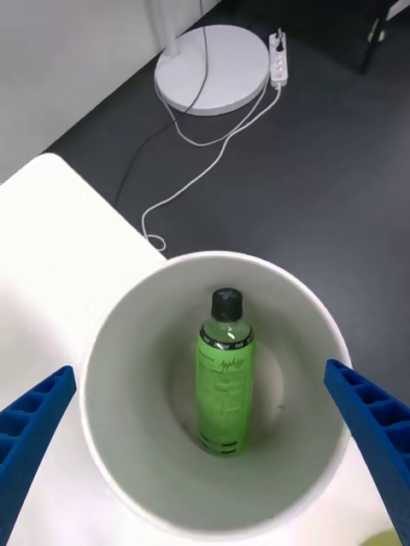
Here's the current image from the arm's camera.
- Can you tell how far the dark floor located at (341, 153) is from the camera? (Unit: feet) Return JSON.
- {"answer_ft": 4.6}
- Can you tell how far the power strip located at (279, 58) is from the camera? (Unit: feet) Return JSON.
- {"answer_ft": 5.3}
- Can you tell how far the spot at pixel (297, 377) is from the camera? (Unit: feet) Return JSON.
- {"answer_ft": 1.2}
